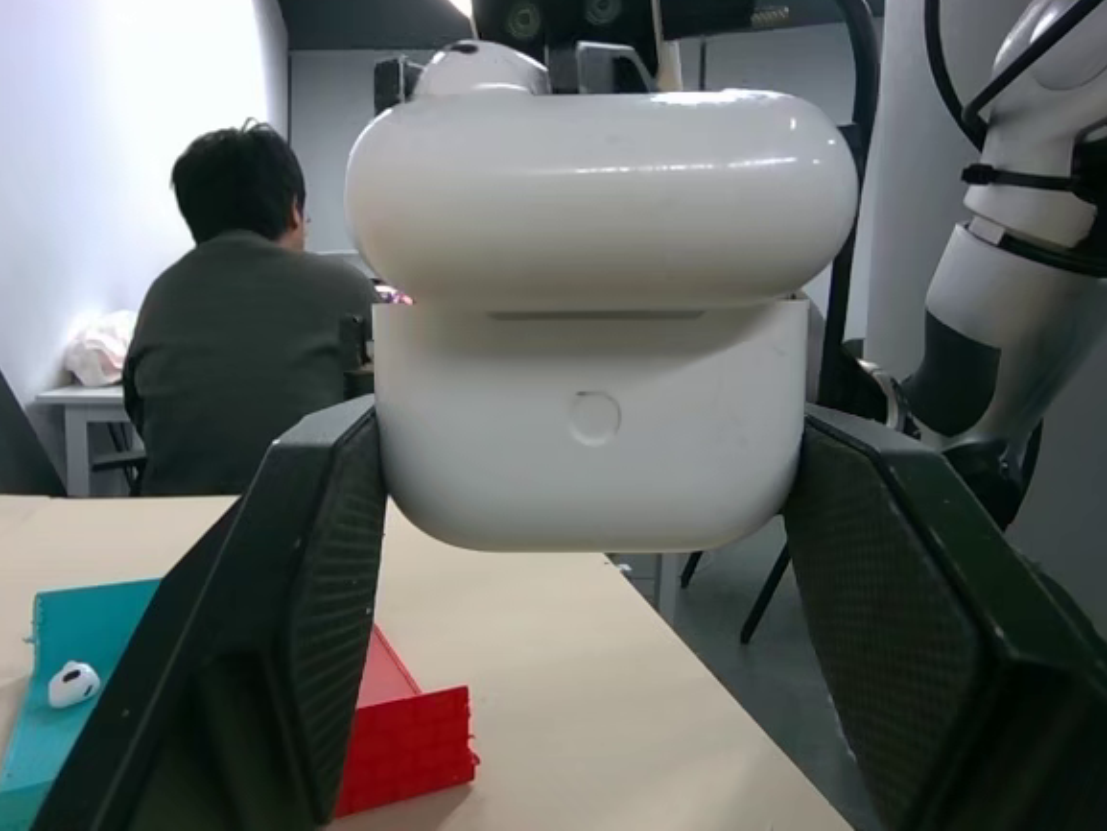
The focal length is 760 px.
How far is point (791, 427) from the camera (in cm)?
8.5
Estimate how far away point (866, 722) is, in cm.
7.0
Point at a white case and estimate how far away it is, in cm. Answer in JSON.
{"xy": [597, 409], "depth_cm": 8.5}
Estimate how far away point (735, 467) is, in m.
0.085
